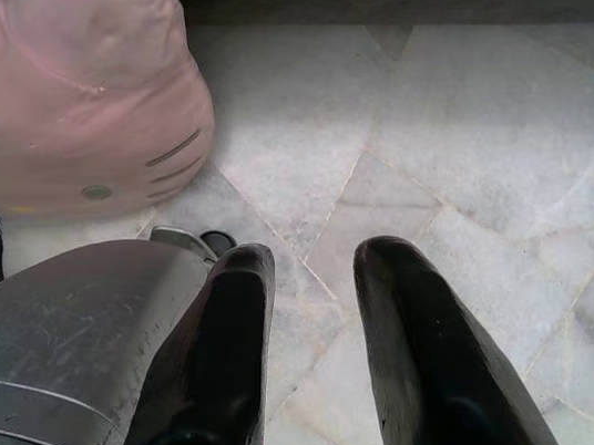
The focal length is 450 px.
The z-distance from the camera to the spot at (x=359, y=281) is 10 centimeters.
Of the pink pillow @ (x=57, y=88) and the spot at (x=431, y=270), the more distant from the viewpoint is the pink pillow @ (x=57, y=88).
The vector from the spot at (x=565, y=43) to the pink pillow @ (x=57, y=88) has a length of 68 centimeters.
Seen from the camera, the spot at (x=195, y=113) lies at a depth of 47 centimeters.
